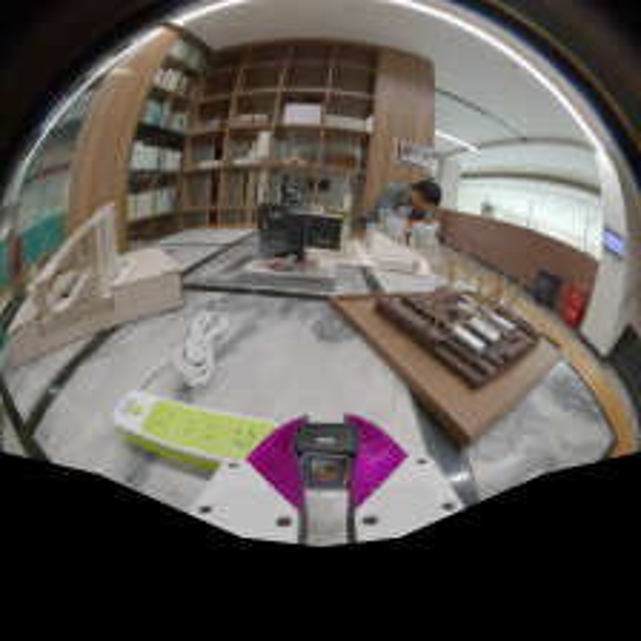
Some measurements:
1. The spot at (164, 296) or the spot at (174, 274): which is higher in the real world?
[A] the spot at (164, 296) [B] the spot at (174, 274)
B
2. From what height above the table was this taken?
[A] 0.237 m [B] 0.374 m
A
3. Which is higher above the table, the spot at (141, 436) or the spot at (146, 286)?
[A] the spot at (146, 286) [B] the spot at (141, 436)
A
